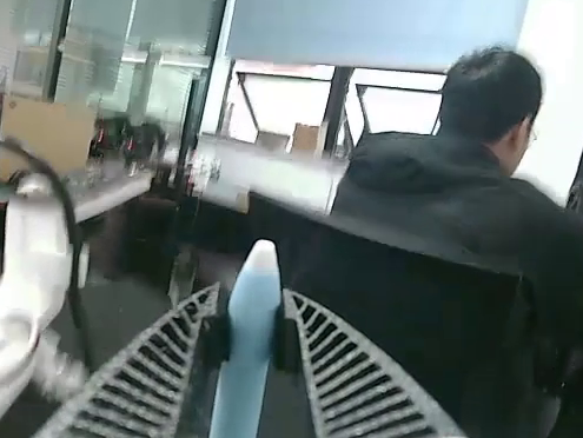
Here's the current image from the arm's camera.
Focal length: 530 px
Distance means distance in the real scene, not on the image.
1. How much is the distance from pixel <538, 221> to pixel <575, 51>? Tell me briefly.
approx 1.48 m
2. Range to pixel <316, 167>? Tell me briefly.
Depth: 2.36 m.
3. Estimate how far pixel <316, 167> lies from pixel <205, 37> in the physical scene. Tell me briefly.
approx 1.02 m
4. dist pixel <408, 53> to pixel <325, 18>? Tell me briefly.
approx 0.46 m
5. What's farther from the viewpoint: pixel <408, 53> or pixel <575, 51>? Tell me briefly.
Pixel <408, 53> is deeper.
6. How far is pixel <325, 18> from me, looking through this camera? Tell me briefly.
I'd estimate 2.50 m.
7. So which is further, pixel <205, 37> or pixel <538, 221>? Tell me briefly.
Pixel <205, 37> is deeper.
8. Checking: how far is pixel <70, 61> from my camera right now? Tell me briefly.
2.86 m, roughly.
